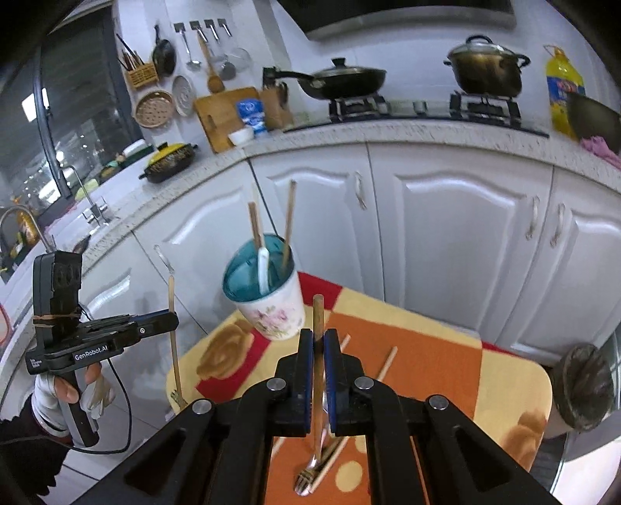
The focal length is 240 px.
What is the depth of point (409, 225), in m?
0.580
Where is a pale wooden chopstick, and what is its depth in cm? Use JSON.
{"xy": [330, 462], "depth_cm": 22.5}
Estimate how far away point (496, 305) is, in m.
0.544
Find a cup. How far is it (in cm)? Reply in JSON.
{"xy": [276, 312], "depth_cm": 34.4}
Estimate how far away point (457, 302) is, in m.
0.637
